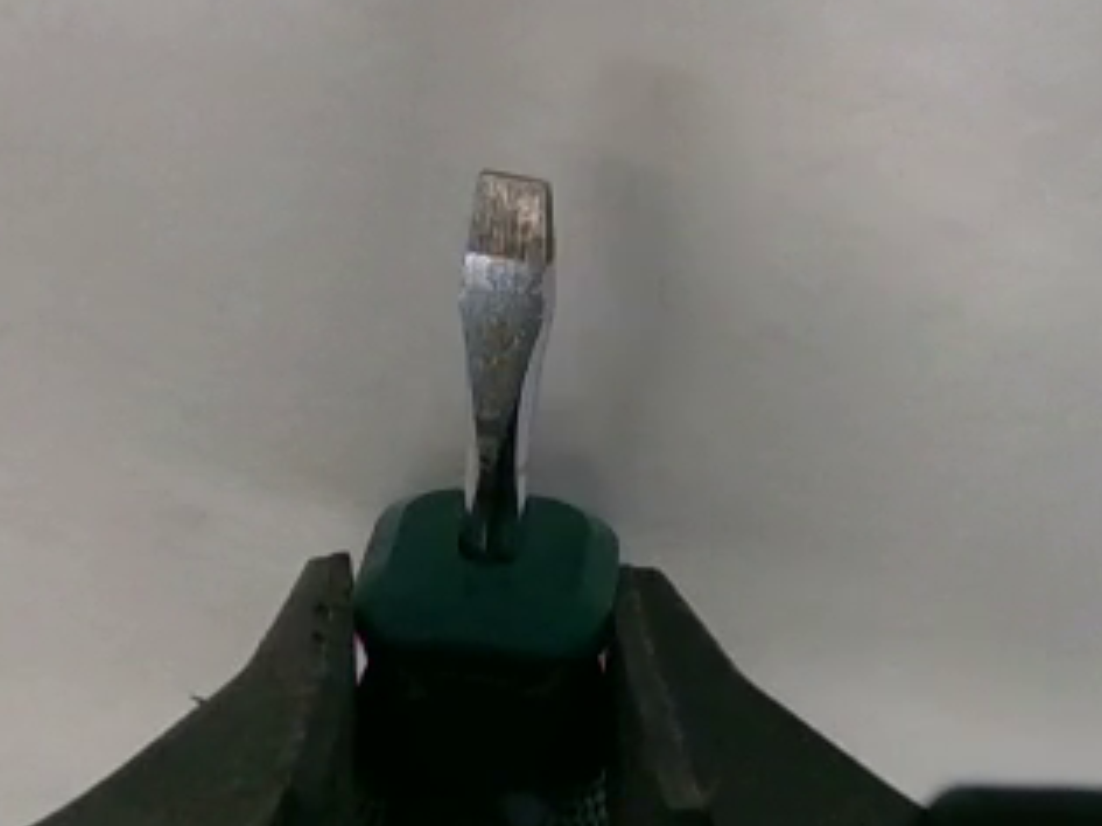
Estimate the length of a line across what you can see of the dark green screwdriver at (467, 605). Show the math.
Actual size ≈ 2.4 cm
Opposite edges: (355, 605), (613, 605)
Size in the image = 613 − 355 = 258 px
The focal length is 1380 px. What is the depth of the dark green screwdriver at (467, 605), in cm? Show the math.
Distance from the camera = focal length × actual size / size in the image = 1380 × 2.4 / 258 = 12.8 cm
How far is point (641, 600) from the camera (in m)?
0.130
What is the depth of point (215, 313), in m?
0.152
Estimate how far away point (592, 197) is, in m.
0.142
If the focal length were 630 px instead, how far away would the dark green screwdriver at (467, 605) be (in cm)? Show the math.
Distance from the camera = focal length × actual size / size in the image = 630 × 2.4 / 258 = 5.9 cm
